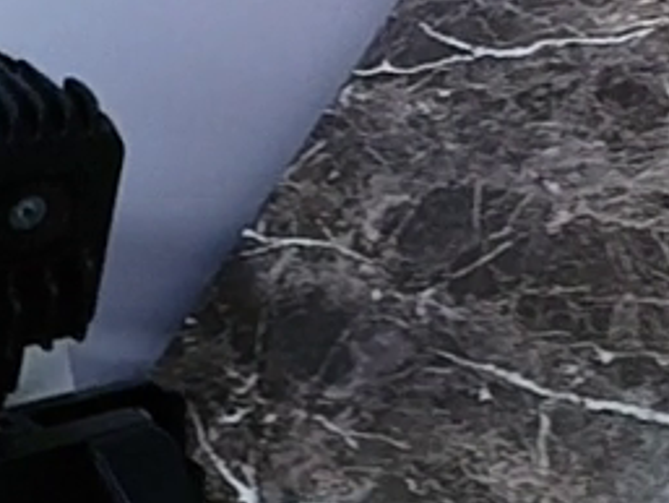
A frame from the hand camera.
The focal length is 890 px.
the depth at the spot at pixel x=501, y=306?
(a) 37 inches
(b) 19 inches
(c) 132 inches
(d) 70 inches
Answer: (b)
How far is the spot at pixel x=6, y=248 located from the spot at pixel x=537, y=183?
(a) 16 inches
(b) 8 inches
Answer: (a)
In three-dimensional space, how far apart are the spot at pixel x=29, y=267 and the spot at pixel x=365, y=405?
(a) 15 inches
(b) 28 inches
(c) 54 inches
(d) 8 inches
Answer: (a)
